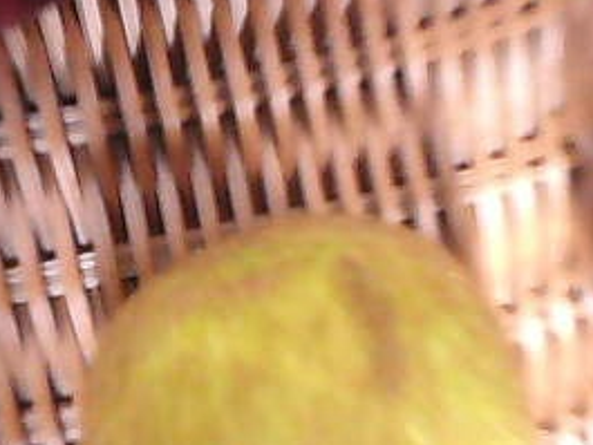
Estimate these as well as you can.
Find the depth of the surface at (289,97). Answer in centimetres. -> 15.1
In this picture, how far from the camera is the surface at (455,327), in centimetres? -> 11.9
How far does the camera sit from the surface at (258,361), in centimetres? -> 11.0
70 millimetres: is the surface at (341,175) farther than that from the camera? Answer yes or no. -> Yes.
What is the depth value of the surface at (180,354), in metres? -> 0.110
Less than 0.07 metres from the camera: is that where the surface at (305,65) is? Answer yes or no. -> No.
